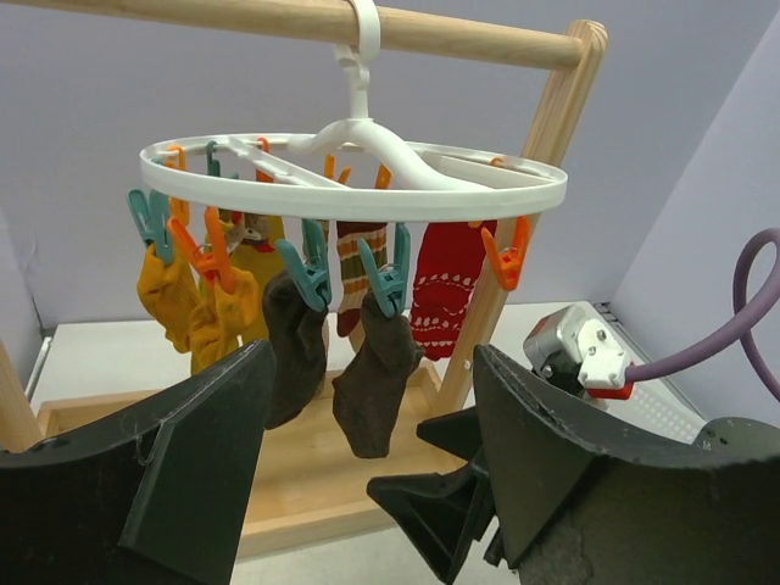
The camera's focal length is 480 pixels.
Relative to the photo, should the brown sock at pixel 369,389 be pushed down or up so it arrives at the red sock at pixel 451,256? up
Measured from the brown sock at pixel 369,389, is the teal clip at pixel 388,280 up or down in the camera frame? up
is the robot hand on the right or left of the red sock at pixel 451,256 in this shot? left
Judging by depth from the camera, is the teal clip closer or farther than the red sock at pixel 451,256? closer
